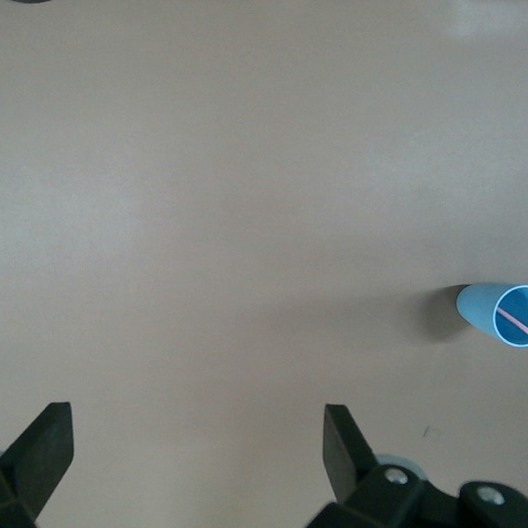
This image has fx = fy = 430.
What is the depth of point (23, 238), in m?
0.608
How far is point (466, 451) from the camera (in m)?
0.652
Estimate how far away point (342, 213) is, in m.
0.616
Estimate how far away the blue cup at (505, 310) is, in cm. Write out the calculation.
Real size ~ 7.7 cm
Edges: (503, 341), (507, 284)
Size in pixels = sqrt((507 - 503)**2 + (341 - 284)**2) = 57 px
Depth = focal length * real size / size in pixels = 430 * 7.7 / 57 = 58.1 cm
